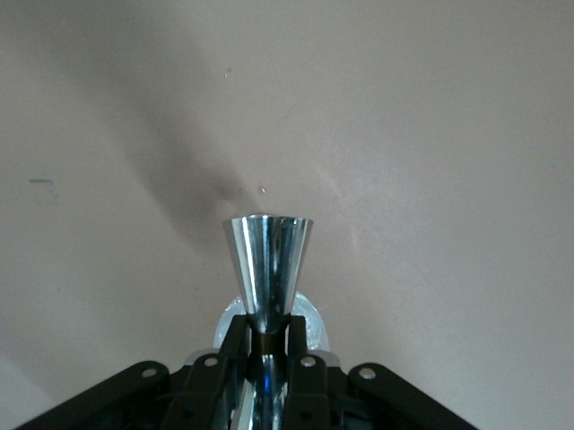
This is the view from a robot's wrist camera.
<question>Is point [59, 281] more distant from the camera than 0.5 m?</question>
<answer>No.</answer>
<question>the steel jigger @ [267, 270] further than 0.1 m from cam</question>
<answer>Yes.</answer>
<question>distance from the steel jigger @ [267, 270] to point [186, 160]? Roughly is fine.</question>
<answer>Close to 0.21 m.</answer>
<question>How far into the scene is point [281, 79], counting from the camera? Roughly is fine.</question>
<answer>Around 0.30 m.</answer>
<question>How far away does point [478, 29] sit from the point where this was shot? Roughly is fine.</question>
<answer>The camera is 0.29 m from point [478, 29].</answer>
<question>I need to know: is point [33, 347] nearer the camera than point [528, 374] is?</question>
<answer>Yes.</answer>
